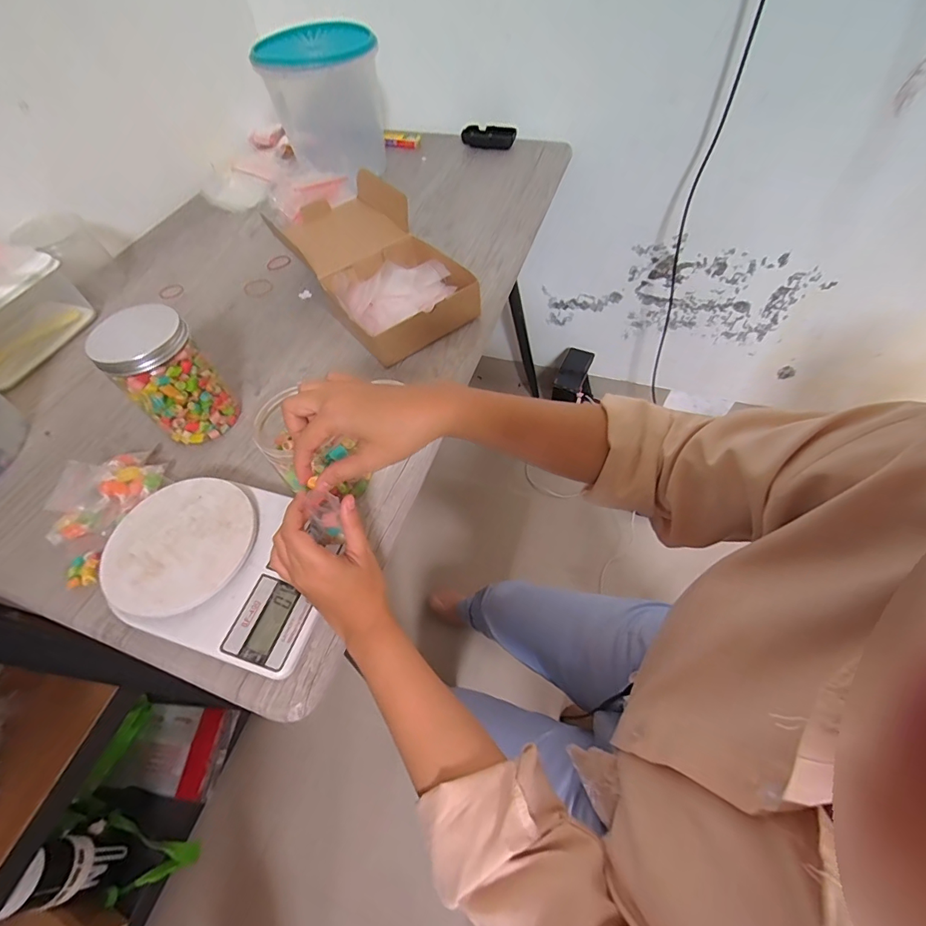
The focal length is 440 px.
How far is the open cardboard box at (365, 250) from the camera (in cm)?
61.8
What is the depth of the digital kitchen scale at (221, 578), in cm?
40.3
